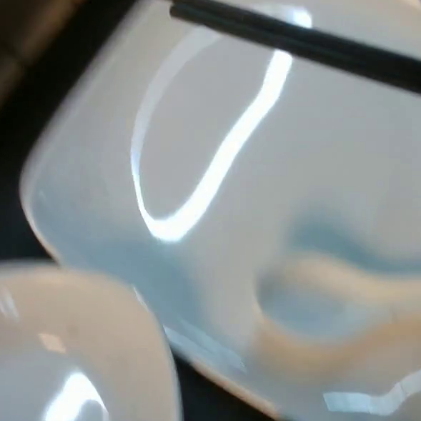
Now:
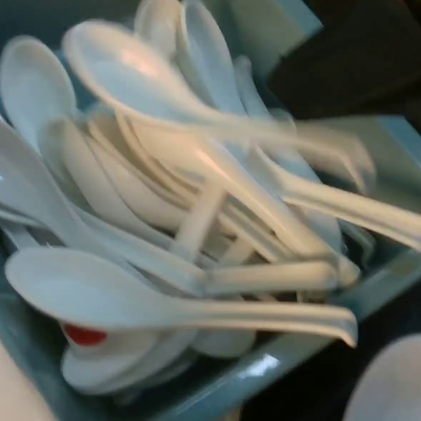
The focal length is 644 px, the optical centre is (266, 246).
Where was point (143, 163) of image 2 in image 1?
out of view
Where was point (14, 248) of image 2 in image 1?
out of view
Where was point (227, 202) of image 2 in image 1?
out of view
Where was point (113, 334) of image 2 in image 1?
out of view
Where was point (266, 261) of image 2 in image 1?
out of view
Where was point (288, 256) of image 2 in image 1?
out of view
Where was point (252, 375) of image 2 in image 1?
out of view
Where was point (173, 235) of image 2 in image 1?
out of view
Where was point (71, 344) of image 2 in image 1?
out of view
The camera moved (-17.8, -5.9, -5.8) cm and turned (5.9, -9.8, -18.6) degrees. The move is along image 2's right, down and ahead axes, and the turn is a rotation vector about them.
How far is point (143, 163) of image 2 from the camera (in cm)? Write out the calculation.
Match in image 1: out of view, so can't triangulate
Estimated depth ~ 33.2 cm
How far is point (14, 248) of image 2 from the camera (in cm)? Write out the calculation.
Match in image 1: out of view, so can't triangulate
Estimated depth ~ 32.7 cm
